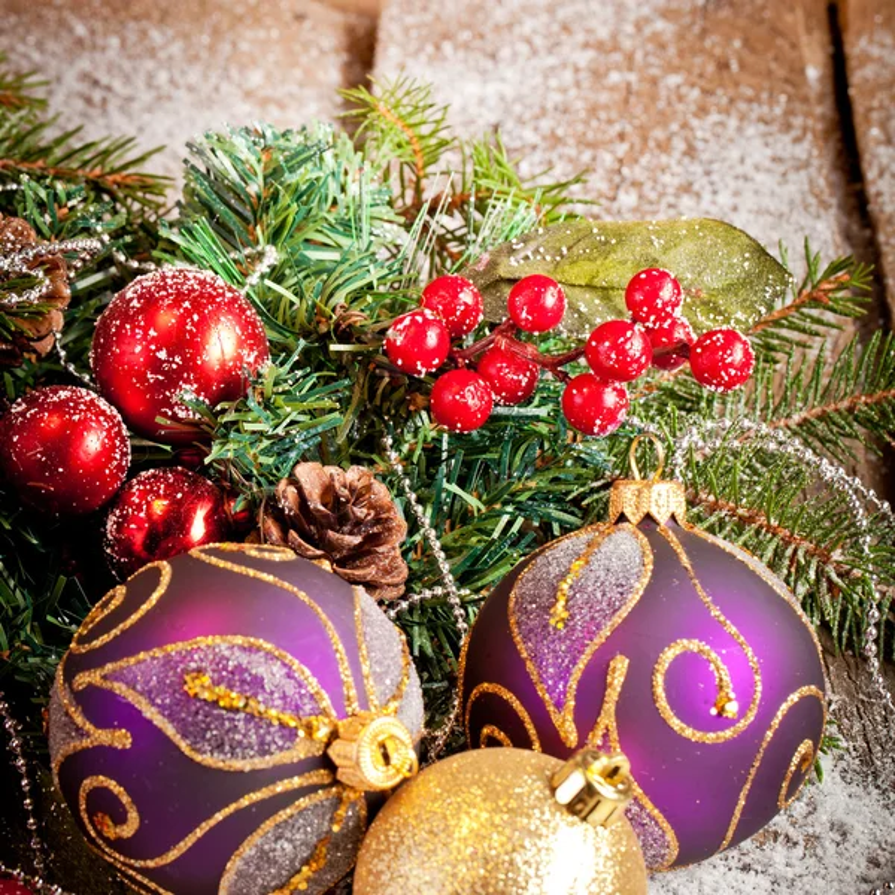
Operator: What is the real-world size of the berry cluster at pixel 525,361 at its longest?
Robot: About 0.084 meters.
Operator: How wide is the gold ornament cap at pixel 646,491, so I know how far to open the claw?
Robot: Somewhere near 0.016 meters.
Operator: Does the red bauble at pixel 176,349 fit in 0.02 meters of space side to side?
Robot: No.
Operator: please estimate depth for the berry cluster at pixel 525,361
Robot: 0.351 meters from the camera.
